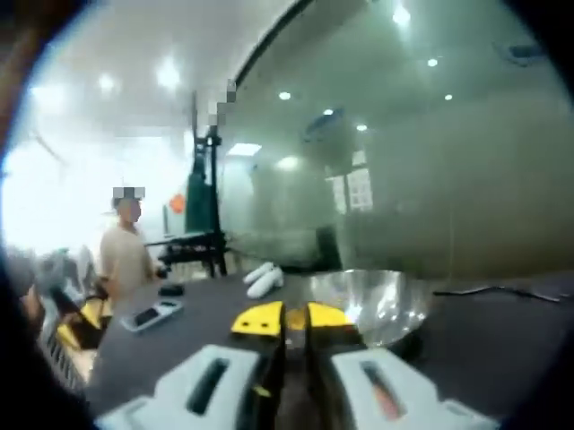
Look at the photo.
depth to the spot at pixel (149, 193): 2.43m
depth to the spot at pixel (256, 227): 1.23m
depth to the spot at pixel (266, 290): 0.47m
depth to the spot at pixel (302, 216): 0.81m
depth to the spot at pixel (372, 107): 0.46m
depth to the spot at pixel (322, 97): 0.61m
